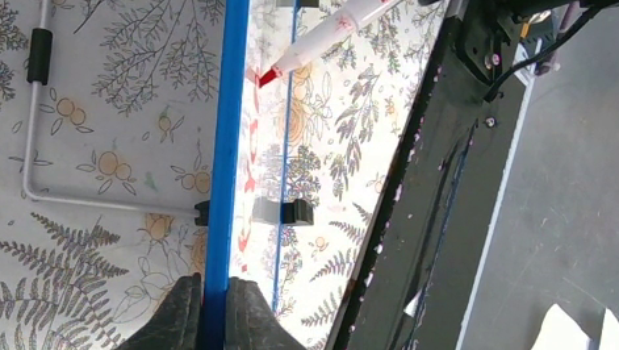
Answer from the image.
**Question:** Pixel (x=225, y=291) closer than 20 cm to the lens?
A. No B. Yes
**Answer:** B

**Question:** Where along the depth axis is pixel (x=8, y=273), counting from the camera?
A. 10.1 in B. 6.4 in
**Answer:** A

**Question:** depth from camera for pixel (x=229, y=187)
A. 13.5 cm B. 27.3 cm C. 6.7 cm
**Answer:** A

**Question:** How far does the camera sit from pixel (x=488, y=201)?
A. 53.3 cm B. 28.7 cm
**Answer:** A

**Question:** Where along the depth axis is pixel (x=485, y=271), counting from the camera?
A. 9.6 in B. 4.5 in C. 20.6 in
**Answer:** C

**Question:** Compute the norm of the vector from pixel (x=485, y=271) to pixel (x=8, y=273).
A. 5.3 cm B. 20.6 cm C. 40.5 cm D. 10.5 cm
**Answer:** C

